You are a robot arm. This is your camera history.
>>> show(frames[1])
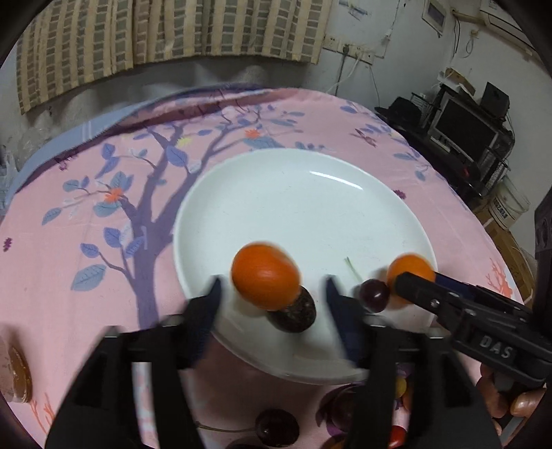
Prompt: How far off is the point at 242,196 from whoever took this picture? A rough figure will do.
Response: 22 cm

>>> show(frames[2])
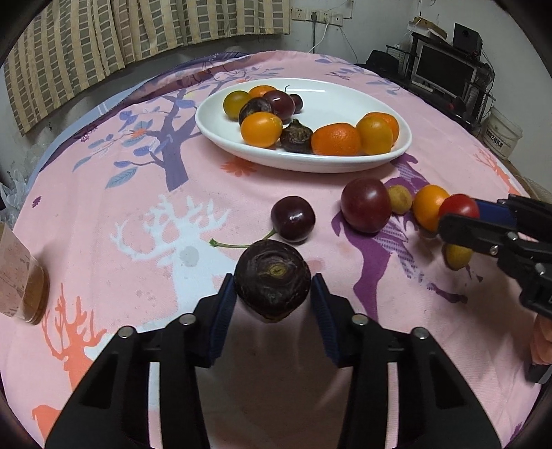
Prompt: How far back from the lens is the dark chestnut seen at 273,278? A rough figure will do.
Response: 11 cm

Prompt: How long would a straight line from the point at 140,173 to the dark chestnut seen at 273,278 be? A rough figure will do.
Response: 19 cm

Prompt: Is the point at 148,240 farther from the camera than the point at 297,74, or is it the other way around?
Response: The point at 297,74

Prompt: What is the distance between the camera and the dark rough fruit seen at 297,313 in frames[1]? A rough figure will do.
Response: 13 cm

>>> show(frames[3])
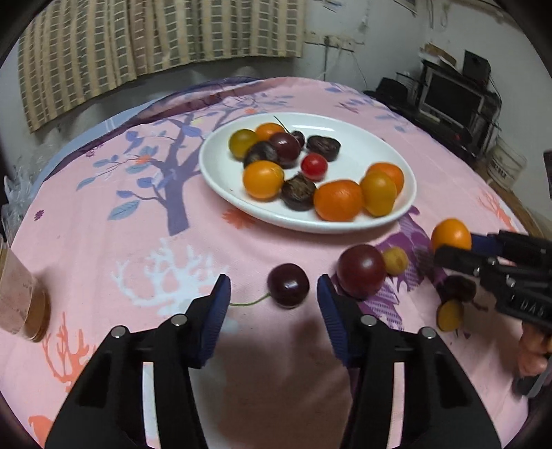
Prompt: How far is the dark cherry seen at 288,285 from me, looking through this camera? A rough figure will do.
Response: 13 cm

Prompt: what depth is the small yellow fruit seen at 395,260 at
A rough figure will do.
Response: 15 cm

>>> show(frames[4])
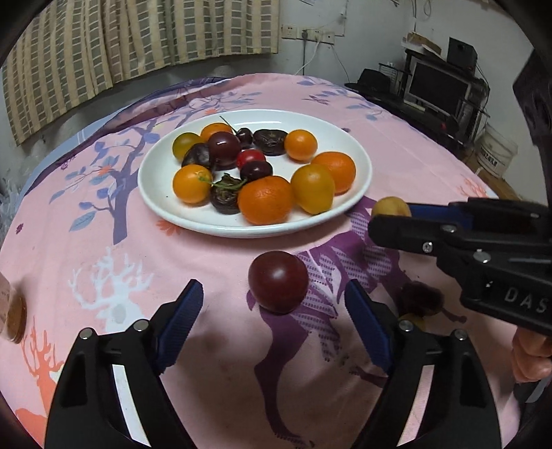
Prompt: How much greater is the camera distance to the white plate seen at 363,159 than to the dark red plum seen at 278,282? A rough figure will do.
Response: 9 cm

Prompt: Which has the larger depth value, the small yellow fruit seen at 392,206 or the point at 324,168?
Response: The point at 324,168

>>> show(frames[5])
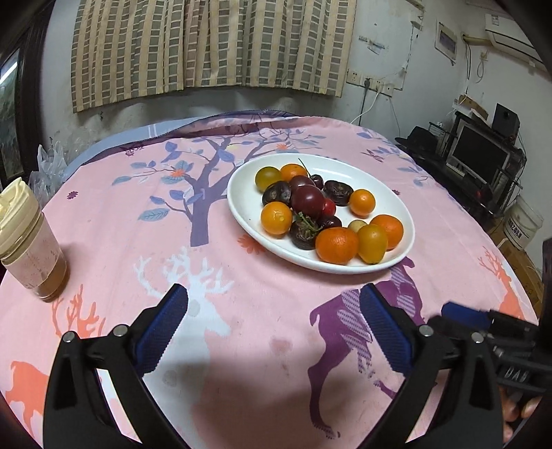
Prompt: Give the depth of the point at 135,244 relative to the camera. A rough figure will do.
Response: 21 cm

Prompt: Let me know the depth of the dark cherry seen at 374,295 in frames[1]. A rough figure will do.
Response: 14 cm

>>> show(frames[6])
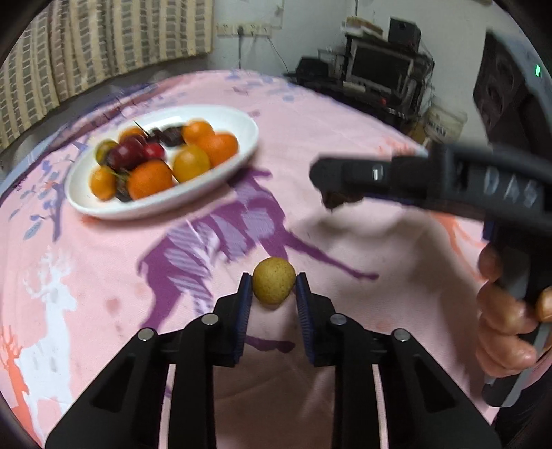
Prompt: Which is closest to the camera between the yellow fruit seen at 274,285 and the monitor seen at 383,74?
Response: The yellow fruit

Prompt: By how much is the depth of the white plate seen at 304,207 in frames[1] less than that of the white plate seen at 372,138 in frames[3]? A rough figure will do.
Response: 5 cm

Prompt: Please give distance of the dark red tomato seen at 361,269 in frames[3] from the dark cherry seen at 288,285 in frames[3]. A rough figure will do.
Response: 5 cm

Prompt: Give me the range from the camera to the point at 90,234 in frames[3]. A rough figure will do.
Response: 17 cm

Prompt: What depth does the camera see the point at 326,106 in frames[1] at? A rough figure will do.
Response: 49 cm

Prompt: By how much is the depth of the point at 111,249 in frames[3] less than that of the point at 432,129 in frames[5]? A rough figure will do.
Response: 89 cm

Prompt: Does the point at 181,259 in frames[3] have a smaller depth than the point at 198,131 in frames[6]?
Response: Yep

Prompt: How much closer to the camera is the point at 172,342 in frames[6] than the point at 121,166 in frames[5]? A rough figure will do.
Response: 27 cm

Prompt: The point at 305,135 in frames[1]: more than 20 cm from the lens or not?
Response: Yep

